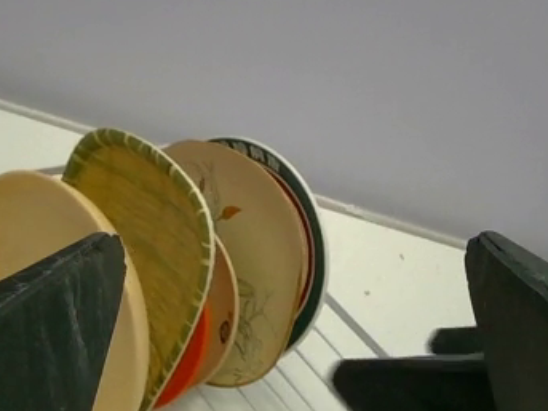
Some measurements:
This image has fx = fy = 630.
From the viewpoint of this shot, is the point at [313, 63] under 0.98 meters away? Yep
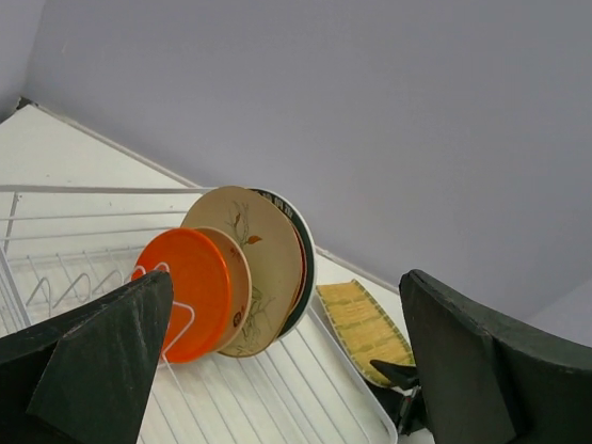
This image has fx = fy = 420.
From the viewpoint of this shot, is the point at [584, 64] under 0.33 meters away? Nope
